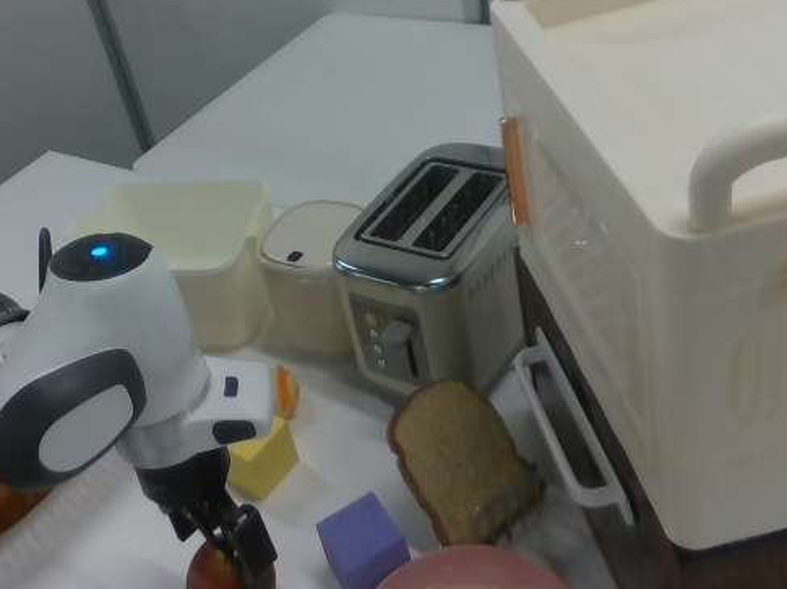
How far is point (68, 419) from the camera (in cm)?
63.4
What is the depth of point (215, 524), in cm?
79.5
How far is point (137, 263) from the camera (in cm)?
66.9
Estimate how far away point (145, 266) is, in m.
0.671
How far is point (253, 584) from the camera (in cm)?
82.0
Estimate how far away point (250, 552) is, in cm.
78.0
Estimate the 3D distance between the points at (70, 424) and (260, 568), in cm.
24.6
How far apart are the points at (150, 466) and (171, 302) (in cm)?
13.9
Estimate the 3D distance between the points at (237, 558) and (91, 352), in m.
0.258
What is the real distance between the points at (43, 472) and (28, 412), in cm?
4.4
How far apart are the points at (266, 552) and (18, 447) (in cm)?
26.1
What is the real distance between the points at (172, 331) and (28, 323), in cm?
9.9
